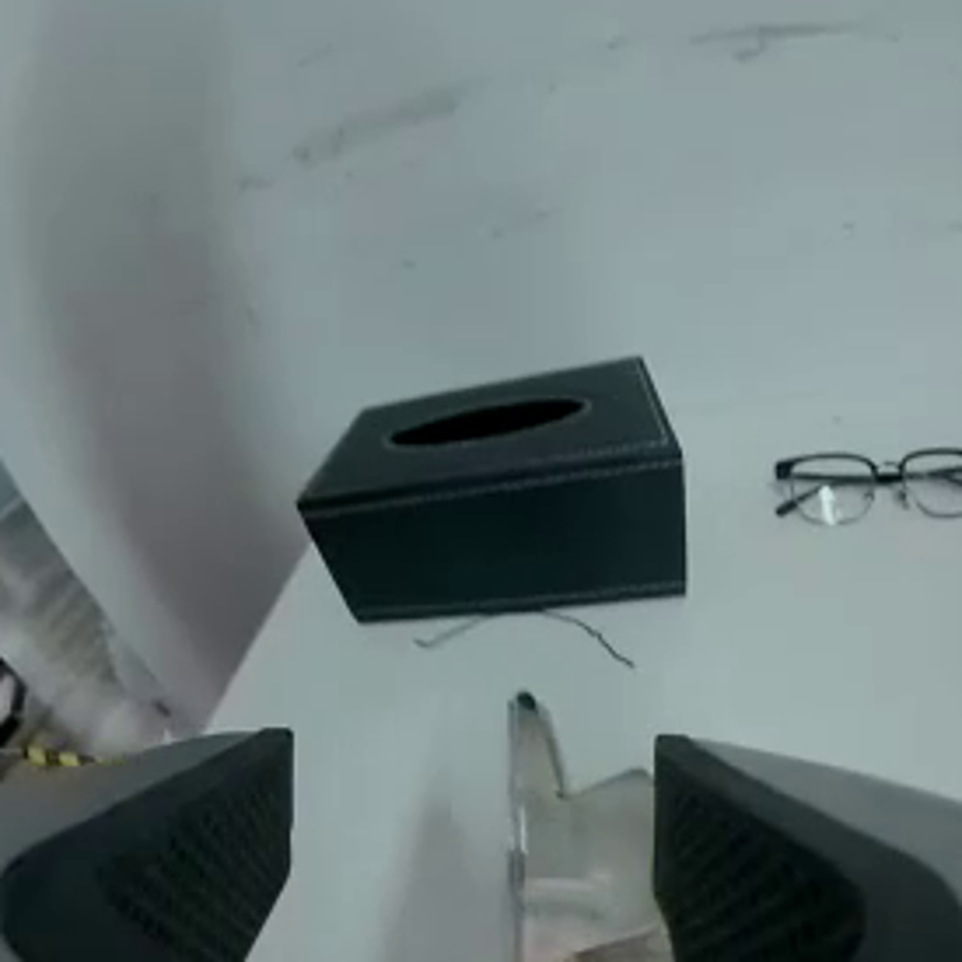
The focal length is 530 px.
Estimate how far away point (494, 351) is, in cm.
44.6
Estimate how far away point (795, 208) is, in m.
0.334
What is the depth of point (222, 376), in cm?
51.4
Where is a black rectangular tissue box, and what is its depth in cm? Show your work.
Pixel: (505, 498)
Edge pixels: (303, 517), (685, 473)
Span in the image = √((685 − 303)² + (517 − 473)²) = 385 px
Physical span ≈ 20.0 cm
Depth = focal length × physical span / span in the image = 530 × 20.0 / 385 = 27.5 cm
